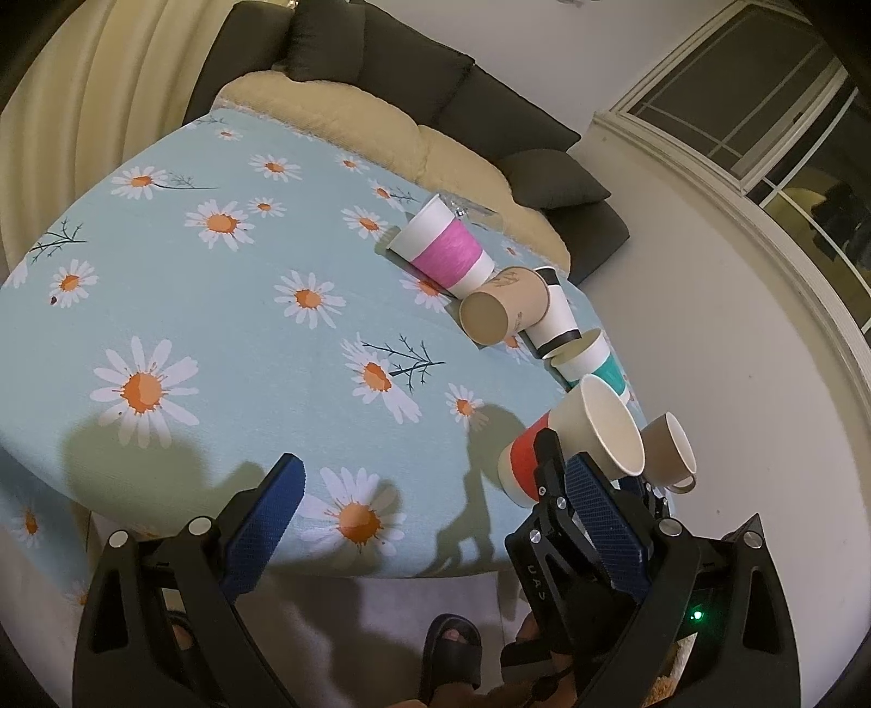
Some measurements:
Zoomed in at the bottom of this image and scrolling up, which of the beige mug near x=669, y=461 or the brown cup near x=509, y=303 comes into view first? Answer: The beige mug
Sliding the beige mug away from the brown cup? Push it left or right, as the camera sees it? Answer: Right
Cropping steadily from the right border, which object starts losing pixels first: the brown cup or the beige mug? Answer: The beige mug
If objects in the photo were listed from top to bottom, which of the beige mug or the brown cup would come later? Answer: The beige mug
